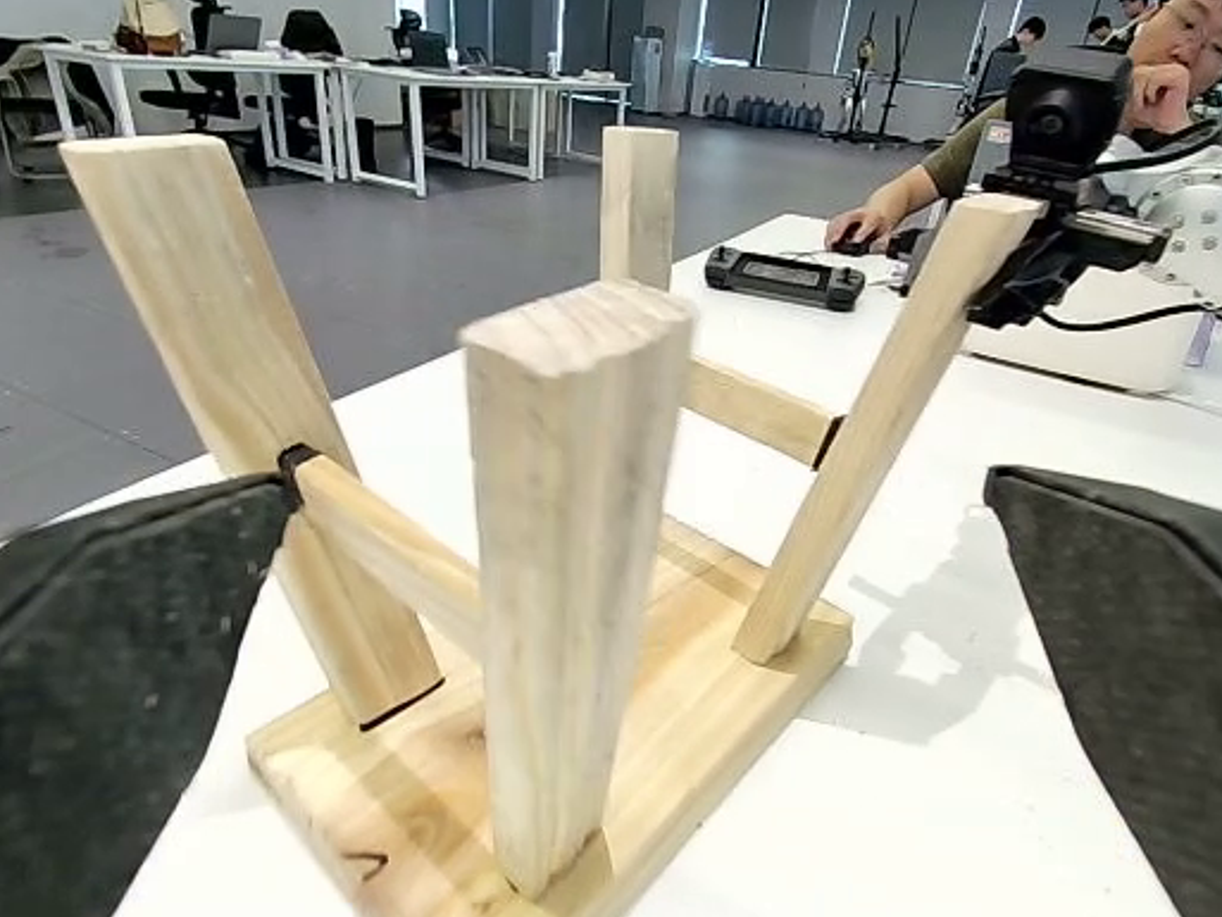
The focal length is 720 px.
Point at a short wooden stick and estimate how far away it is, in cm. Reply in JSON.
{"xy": [989, 225], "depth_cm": 25.6}
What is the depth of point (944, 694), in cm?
35.0
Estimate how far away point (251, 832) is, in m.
0.258
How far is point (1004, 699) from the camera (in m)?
0.352
